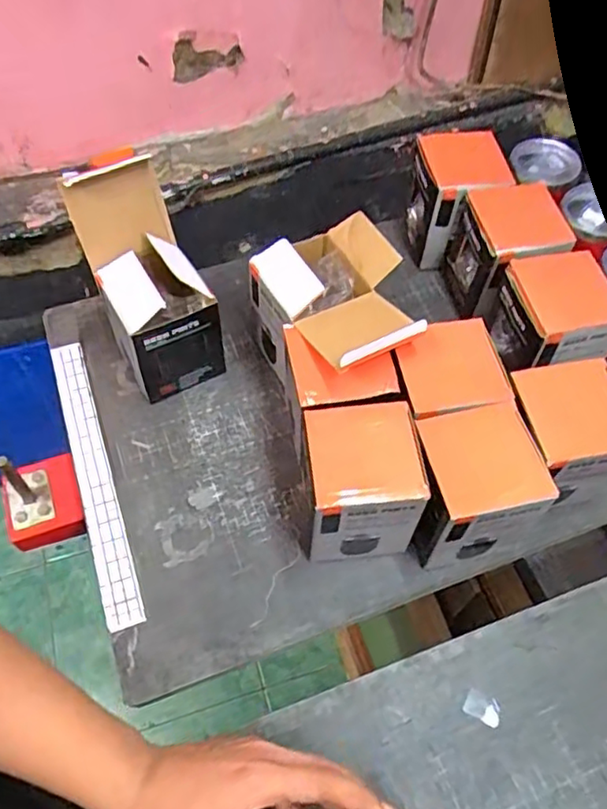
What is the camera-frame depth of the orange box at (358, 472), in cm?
55.6
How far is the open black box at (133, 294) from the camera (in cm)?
62.4
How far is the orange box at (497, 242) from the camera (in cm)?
69.9
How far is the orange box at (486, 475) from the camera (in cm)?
54.8
